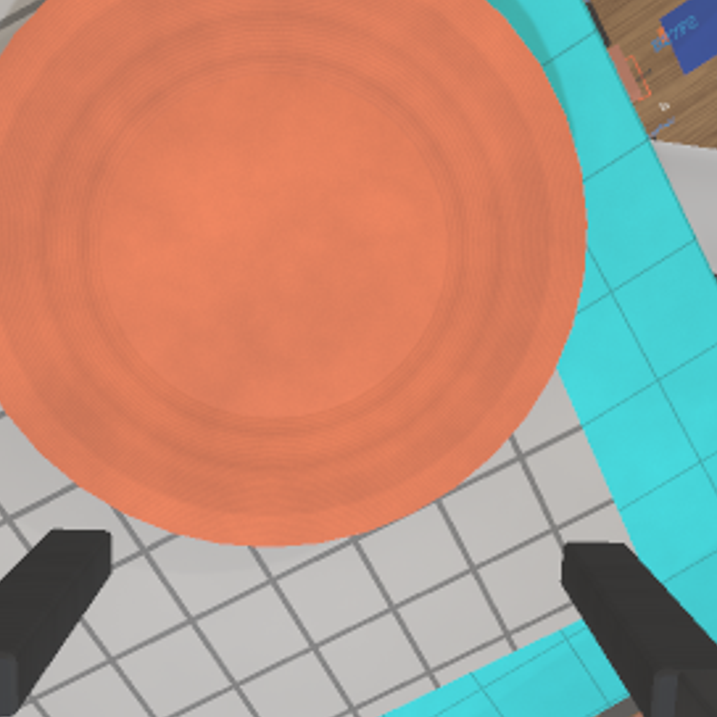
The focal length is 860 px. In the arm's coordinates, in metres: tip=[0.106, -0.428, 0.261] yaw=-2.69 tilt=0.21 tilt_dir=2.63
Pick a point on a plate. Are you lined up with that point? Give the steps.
Plate: at (267, 230)
Going straight down, the gripper lands at: (276, 261)
Gap right in the picture ~ -0.003 m
Gap up in the picture ~ 0.012 m
Picture right, in the arm's axes = (cos(yaw), sin(yaw)) = (cos(-2.69), sin(-2.69)) = (-0.900, -0.436)
Picture up, in the arm's axes = (-sin(yaw), cos(yaw)) = (0.436, -0.900)
Move = gap right * picture right + gap up * picture up = -0.003 * (-0.900, -0.436) + 0.012 * (0.436, -0.900) = (0.008, -0.009) m
New position = tip + move = (0.106, -0.428) + (0.008, -0.009) = (0.114, -0.437) m
Distance to move = sqrt(0.008**2 + (-0.009)**2) = 0.012 m
Lined up (within 0.02 m)? 0.012 < 0.02, so yes
